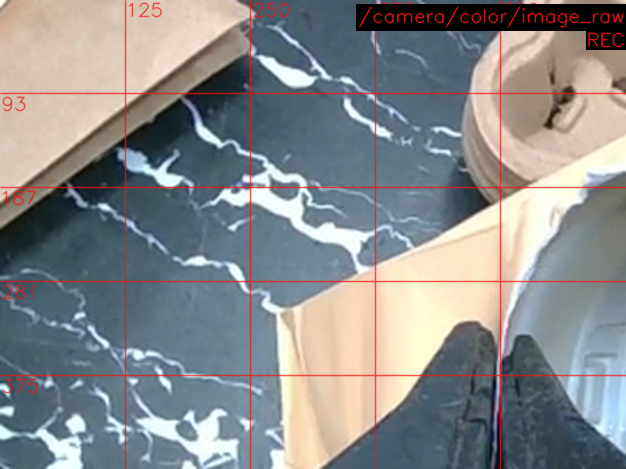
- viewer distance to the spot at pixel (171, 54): 40.8 cm
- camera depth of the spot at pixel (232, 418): 40.5 cm
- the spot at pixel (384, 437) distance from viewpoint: 10.0 cm
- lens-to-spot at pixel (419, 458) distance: 9.4 cm
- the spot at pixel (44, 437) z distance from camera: 40.6 cm
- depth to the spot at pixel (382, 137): 44.0 cm
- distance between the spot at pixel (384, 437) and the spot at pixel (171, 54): 32.6 cm
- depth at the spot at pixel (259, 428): 40.4 cm
